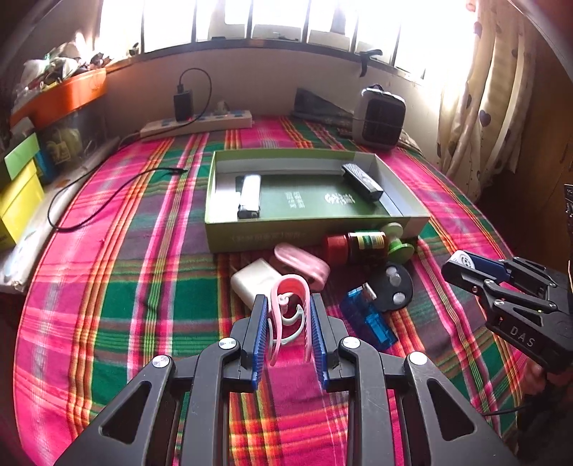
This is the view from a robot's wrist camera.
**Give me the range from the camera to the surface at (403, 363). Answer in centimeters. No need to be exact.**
~7 cm

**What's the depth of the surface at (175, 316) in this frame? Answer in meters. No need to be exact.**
~0.15 m

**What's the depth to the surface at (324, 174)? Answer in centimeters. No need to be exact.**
~30 cm

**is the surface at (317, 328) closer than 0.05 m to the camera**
No

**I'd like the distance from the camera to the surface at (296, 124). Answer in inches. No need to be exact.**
~19 in

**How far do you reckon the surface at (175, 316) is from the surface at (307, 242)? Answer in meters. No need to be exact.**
~0.13 m

